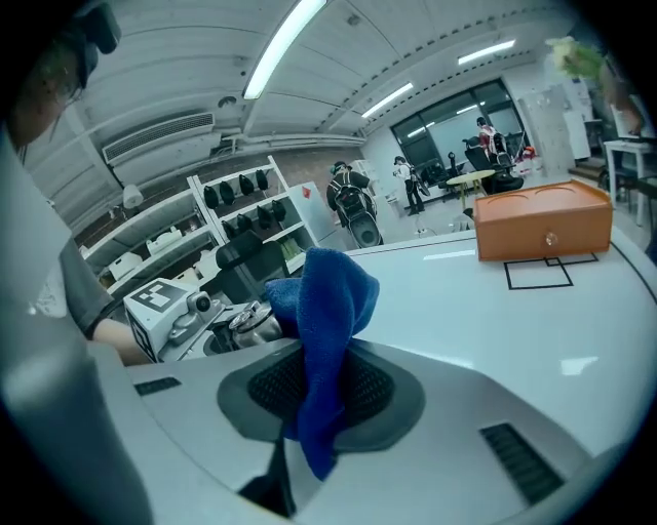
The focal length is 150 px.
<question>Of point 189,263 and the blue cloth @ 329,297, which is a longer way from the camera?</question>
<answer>Probably point 189,263.</answer>
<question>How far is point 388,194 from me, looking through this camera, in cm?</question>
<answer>The camera is 389 centimetres from point 388,194.</answer>
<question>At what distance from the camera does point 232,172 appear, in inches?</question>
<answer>Estimated at 82 inches.</answer>
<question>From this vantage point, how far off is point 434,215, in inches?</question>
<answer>Close to 115 inches.</answer>
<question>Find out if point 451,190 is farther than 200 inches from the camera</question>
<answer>no</answer>
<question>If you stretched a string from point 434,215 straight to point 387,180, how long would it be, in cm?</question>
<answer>It's about 210 centimetres.</answer>
